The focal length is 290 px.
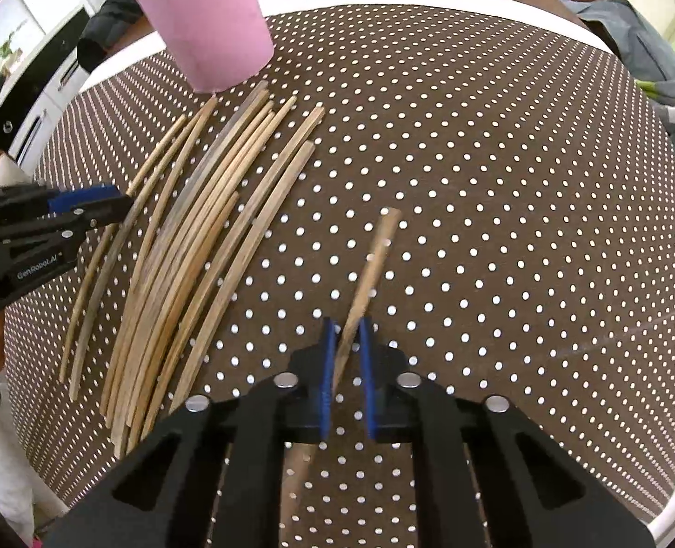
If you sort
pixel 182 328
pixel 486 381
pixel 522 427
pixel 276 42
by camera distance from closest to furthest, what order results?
pixel 522 427 → pixel 486 381 → pixel 182 328 → pixel 276 42

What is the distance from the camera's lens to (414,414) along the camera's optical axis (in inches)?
2.71

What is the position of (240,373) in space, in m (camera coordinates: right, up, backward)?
(-0.042, -0.043, -0.114)

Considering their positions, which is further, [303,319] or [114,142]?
[114,142]

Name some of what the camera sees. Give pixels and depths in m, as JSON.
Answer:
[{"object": "single chopstick", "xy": [372, 264], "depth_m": 0.117}, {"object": "brown polka-dot tablecloth", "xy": [507, 199], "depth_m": 0.114}]

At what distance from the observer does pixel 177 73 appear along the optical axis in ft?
0.559

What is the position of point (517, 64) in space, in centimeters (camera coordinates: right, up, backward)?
(12.8, 14.7, -13.2)

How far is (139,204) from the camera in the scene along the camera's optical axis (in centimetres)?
14.3

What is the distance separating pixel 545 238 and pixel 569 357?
5.8cm

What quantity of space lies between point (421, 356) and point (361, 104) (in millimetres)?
129

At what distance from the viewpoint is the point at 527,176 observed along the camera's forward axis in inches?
4.53

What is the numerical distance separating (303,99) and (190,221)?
9.3cm

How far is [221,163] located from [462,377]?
156 millimetres

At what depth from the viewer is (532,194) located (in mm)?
113

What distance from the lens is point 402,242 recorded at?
0.384ft

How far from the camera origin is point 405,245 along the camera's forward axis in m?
0.117

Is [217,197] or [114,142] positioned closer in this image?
[217,197]

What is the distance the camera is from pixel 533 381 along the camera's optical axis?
9.7 cm
